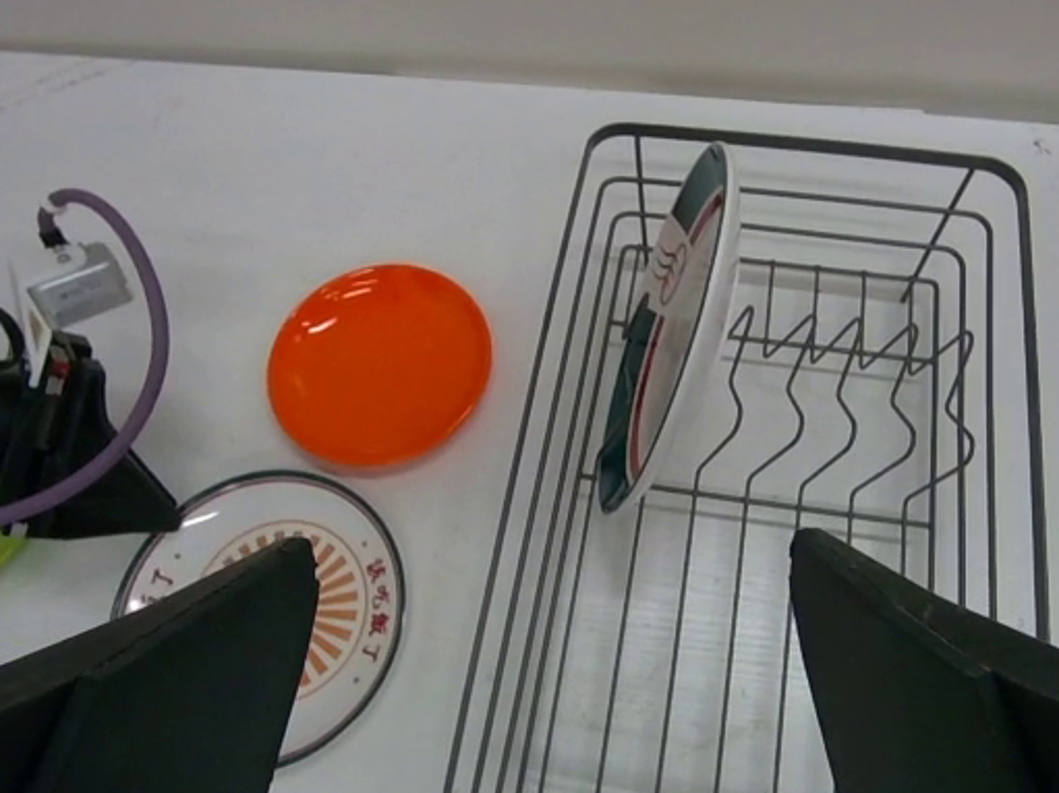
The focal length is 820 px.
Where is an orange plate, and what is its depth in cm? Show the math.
Position in the image: (380, 361)
Opposite edges: (270, 366), (490, 366)
Span in the image = 490 - 270 = 220 px
Physical span: about 14.8 cm
Depth = focal length * physical span / span in the image = 820 * 14.8 / 220 = 55.2 cm
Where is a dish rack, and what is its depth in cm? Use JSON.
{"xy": [639, 754], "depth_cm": 44.9}
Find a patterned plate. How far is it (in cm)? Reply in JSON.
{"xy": [247, 512], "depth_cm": 51.8}
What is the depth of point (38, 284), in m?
0.39
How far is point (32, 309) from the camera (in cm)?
39.9
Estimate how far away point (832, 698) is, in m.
0.12
